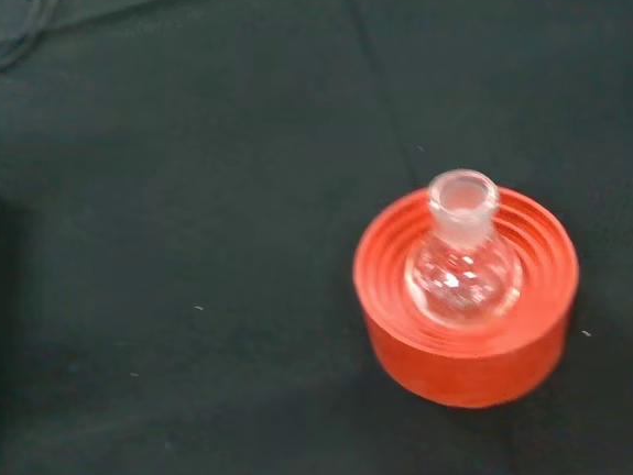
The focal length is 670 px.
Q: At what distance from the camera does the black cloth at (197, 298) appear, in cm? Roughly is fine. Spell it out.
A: thirty-seven centimetres
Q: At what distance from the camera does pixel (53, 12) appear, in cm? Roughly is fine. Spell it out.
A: fifty-six centimetres
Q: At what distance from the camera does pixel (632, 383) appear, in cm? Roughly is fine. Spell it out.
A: thirty-one centimetres
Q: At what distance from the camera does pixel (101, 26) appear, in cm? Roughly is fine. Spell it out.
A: fifty-four centimetres
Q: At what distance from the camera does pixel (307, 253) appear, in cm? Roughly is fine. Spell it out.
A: thirty-eight centimetres
